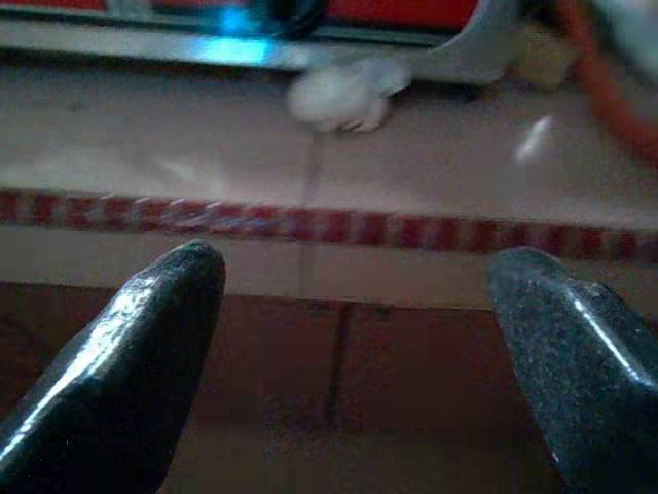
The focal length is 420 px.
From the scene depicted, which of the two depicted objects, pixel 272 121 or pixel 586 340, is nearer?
pixel 586 340

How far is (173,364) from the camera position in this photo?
0.070m

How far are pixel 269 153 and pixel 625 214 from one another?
0.186 m

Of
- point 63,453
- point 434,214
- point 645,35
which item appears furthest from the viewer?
point 645,35

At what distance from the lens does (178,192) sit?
0.213m

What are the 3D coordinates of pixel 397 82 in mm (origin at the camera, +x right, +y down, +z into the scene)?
(43, -94, 246)

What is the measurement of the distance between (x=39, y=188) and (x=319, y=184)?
0.147 metres

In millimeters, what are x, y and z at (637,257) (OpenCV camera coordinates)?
(160, 9, 209)

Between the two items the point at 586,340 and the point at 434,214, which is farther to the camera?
the point at 434,214

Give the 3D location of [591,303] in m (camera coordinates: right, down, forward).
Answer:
(0.045, 0.010, 0.068)

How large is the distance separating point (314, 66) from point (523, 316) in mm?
206

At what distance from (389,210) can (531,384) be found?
0.438ft

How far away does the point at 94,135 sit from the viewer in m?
0.241

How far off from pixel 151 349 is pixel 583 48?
1.082 ft

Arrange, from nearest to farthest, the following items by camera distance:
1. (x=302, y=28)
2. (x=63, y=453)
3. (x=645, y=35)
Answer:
(x=63, y=453)
(x=302, y=28)
(x=645, y=35)

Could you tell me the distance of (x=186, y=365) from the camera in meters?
0.075

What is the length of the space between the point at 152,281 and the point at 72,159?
0.196 m

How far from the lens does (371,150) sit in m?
0.234

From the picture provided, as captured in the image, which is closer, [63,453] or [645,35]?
[63,453]

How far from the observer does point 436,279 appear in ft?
0.777

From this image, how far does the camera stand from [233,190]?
214 millimetres

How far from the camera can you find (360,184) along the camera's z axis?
217 millimetres

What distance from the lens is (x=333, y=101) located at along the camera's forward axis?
0.786 feet
